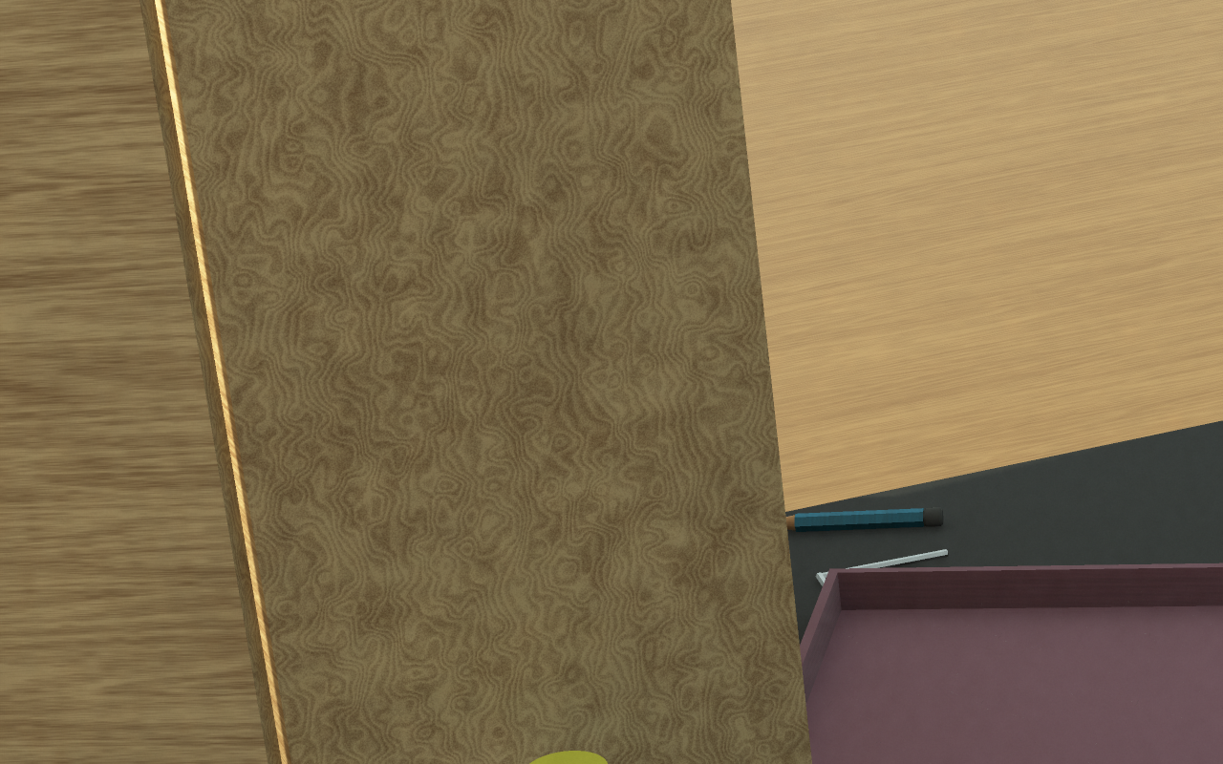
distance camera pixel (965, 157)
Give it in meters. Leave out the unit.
4.67
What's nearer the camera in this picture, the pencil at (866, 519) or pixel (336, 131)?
pixel (336, 131)
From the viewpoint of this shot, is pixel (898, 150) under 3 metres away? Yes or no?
No.
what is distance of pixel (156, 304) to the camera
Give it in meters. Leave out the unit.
1.15
